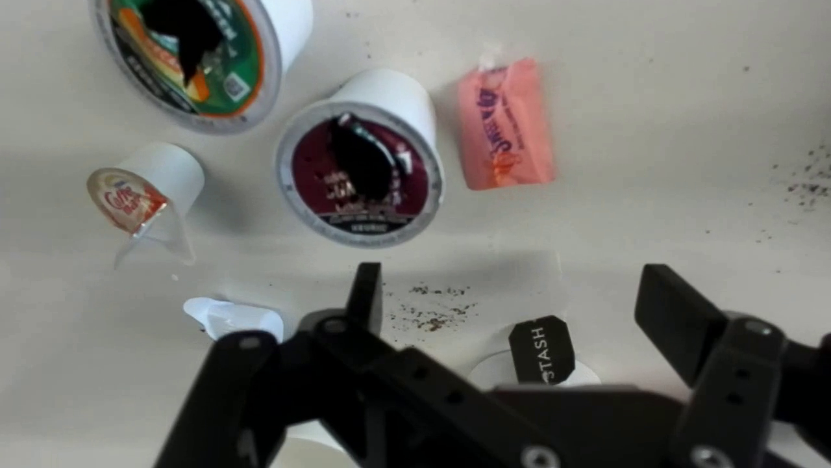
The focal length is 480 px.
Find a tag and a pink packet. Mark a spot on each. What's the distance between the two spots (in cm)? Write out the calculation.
Tag: at (541, 340), depth: about 22.0 cm
Pink packet: at (506, 137), depth: about 16.4 cm
Difference across the image: about 8.6 cm
Depth difference = 22.0 - 16.4 = 5.6 cm
Total distance = sqrt(difference across the image^2 + depth difference^2) = sqrt(8.6^2 + 5.6^2) = 10.3 cm
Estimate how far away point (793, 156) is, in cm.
16.1
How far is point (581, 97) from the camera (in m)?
0.160
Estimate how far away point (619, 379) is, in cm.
24.4
